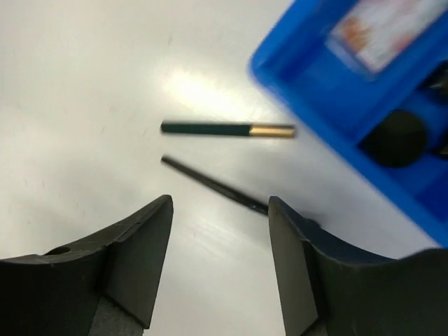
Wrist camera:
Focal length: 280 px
Is the blue tray located at [343, 104] less than 30cm from the gripper's fingertips?
A. Yes
B. No
A
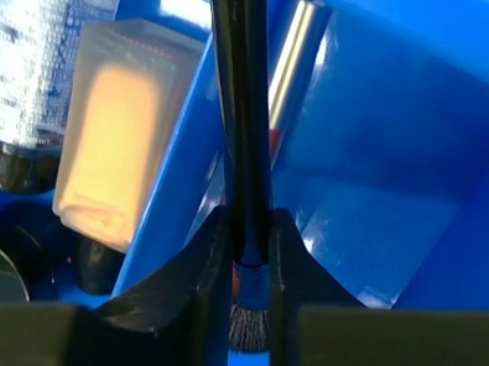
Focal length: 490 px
Is the blue tray located at [479, 134] less than 4cm from the gripper's fingertips?
A. No
B. Yes
A
